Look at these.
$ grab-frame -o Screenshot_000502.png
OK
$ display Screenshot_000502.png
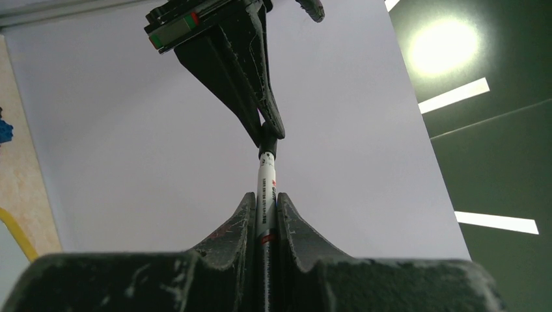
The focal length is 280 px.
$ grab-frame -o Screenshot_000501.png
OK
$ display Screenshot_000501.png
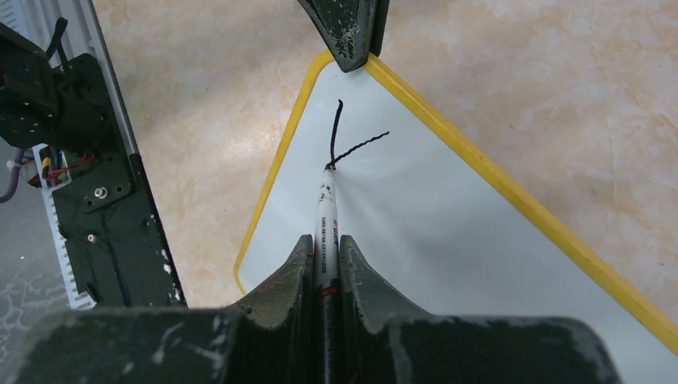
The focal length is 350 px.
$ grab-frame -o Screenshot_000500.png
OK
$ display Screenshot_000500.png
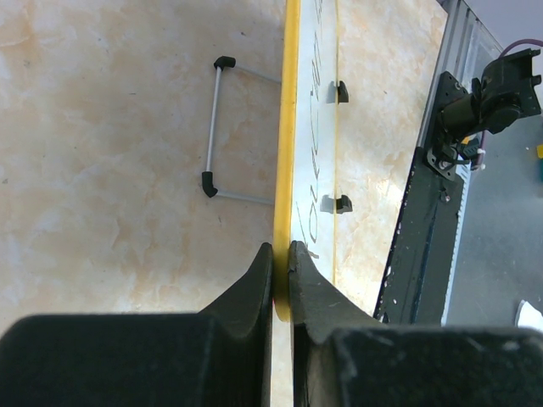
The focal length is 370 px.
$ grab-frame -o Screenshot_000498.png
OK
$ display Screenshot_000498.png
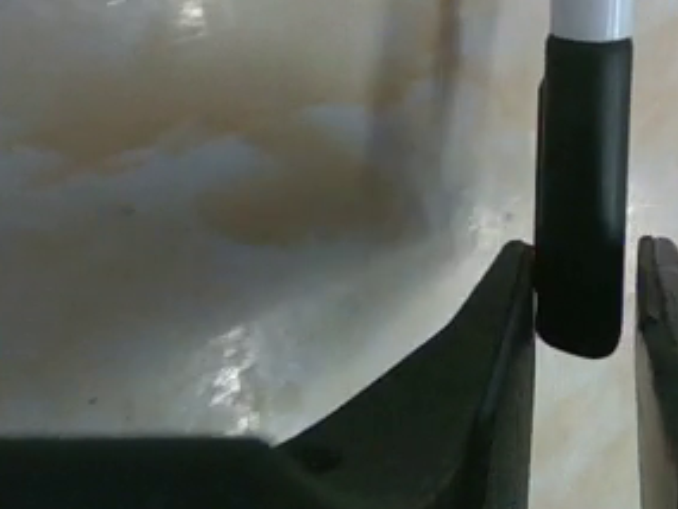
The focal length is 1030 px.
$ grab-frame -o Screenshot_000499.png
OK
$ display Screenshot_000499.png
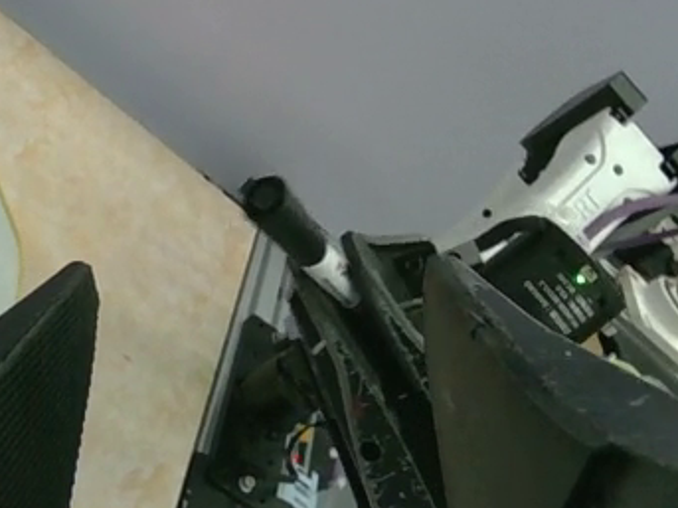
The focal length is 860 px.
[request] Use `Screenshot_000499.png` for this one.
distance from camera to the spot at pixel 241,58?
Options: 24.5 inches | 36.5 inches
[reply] 36.5 inches
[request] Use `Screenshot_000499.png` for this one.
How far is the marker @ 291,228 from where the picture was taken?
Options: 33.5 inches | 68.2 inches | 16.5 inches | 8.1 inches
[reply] 8.1 inches
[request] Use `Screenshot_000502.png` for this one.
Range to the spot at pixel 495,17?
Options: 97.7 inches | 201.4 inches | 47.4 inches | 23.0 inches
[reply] 47.4 inches
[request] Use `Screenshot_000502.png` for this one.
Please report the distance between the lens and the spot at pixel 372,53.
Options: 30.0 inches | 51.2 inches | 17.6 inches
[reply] 30.0 inches
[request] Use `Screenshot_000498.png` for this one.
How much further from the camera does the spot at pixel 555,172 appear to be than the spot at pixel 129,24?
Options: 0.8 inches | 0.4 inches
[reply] 0.8 inches
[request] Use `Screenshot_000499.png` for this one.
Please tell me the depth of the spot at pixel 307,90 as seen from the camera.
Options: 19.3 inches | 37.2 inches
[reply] 37.2 inches
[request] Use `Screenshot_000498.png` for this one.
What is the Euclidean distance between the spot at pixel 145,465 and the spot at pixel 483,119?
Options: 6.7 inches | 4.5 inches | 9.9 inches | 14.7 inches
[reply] 4.5 inches
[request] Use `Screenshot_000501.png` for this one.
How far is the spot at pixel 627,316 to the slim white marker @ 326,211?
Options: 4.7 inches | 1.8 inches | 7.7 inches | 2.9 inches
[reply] 4.7 inches
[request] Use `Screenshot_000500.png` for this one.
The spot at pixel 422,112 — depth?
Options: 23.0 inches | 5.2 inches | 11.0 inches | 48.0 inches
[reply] 23.0 inches
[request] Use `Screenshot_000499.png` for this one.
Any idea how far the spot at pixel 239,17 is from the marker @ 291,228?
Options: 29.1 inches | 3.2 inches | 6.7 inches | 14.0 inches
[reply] 29.1 inches
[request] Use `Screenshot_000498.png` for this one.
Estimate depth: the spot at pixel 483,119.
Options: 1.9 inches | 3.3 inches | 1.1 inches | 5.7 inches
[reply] 5.7 inches
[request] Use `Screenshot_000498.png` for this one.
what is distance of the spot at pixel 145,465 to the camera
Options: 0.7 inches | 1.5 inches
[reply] 1.5 inches
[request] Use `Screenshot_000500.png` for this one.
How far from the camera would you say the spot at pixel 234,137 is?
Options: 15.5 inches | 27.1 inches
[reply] 15.5 inches
